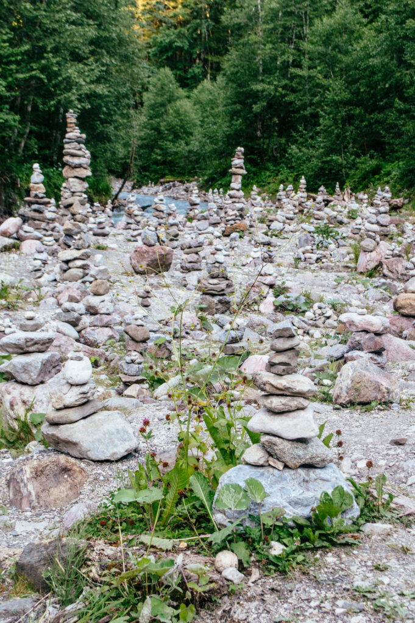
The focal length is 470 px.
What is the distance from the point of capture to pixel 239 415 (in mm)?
4430

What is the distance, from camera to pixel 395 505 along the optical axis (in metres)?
2.90

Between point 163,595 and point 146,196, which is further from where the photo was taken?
point 146,196

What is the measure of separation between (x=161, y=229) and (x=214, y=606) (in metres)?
10.9

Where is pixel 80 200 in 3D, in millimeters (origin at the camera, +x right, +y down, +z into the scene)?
(-3596, -3155, 13227)

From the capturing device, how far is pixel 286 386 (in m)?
3.00

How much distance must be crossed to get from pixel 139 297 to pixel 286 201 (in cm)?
1089

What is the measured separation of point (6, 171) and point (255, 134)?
1611 cm

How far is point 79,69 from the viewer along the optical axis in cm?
1936

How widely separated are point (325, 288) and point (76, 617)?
8300 millimetres

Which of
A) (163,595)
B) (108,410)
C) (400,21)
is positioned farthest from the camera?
(400,21)

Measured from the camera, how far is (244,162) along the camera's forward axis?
1088 inches

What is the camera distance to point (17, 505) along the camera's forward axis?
134 inches

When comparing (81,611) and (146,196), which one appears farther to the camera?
(146,196)

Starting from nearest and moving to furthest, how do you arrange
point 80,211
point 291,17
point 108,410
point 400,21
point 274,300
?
point 108,410, point 274,300, point 80,211, point 400,21, point 291,17

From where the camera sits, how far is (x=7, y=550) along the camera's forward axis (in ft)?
9.31

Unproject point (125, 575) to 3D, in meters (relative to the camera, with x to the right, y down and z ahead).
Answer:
(-0.40, 1.30, 2.29)

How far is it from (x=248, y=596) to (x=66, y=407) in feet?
7.85

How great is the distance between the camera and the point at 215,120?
29.9 metres

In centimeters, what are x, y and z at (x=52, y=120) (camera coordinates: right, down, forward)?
(-724, -896, 2180)

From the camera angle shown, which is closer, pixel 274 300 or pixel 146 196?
pixel 274 300

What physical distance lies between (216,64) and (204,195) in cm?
2773

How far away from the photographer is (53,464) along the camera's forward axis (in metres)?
3.60
